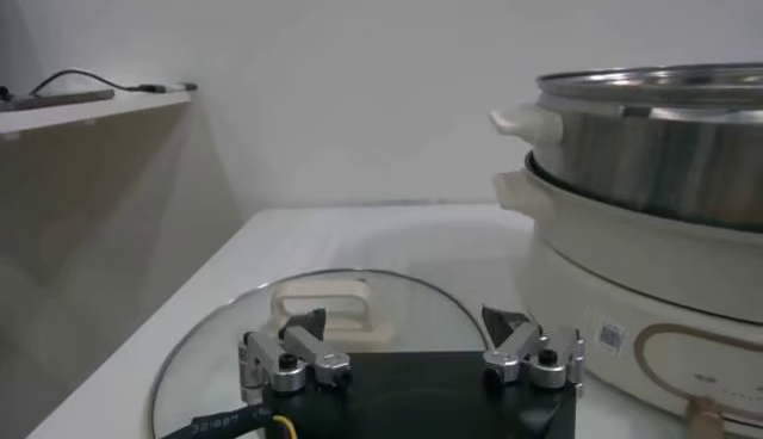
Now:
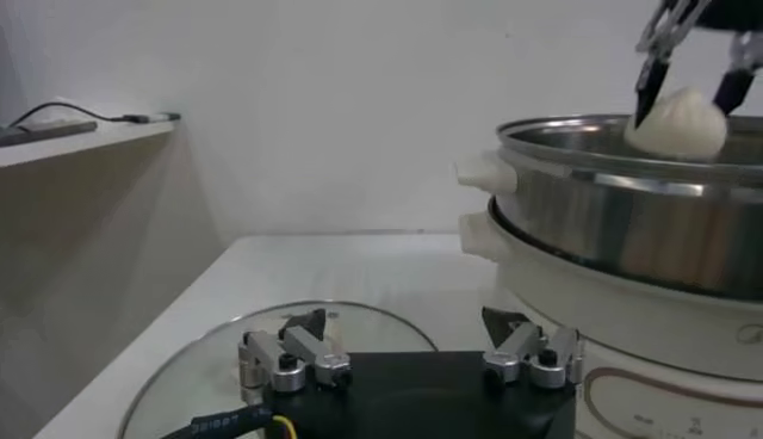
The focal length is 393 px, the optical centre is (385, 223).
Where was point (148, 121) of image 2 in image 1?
[165, 90]
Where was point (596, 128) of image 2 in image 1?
[638, 80]
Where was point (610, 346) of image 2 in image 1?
[667, 300]
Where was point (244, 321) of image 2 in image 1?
[271, 289]
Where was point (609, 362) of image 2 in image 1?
[666, 317]
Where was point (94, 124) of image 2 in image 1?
[112, 92]
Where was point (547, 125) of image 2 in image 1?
[590, 79]
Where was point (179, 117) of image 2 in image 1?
[196, 87]
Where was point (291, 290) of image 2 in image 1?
[314, 259]
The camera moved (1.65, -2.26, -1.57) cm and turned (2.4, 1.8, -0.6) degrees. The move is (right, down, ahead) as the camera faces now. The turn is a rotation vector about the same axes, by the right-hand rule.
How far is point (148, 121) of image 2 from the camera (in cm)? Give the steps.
Match in image 1: (165, 90)
Lens distortion: small
Without the rotation = (165, 90) rotated by (-2.4, -1.8, 0.6) degrees = (153, 104)
Shift in y = 104 - 121 = -17 px
Pixels from centre = 104 - 223 = -119 px
Depth = (focal length * move down - pixels from centre * move ahead) / shift = (393 * (-2.26) - (-119) * (-1.57)) / (-17) = (-888.18 - 186.83) / (-17) = -1075.01 / (-17) = 63.2 cm
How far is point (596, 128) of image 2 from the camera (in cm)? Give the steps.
Match in image 1: (638, 80)
Lens distortion: small
Without the rotation = (638, 80) rotated by (-2.4, -1.8, 0.6) degrees = (619, 103)
Shift in y = 103 - 128 = -25 px
Pixels from centre = 103 - 223 = -120 px
Depth = (focal length * move down - pixels from centre * move ahead) / shift = (393 * (-2.26) - (-120) * (-1.57)) / (-25) = (-888.18 - 188.4) / (-25) = -1076.58 / (-25) = 43.1 cm
